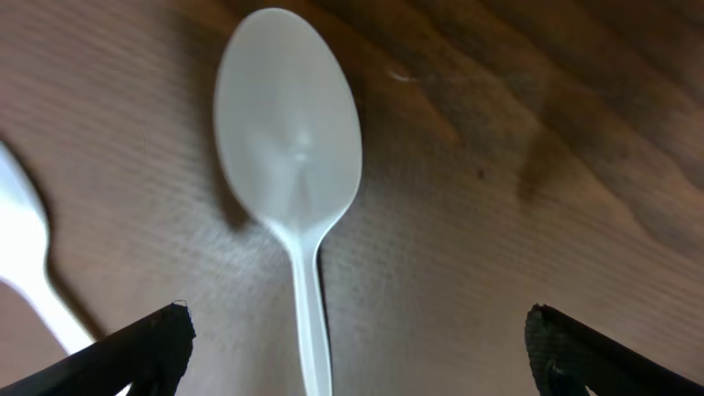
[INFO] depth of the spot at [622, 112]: 4.0in.
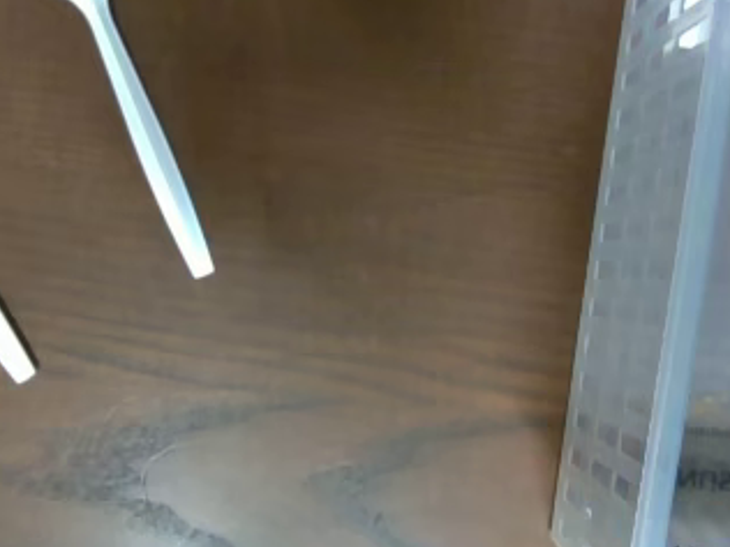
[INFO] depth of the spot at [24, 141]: 10.3in.
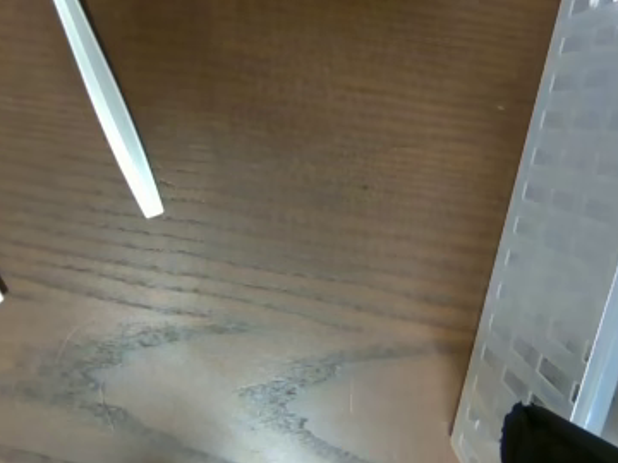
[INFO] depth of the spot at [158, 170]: 8.4in.
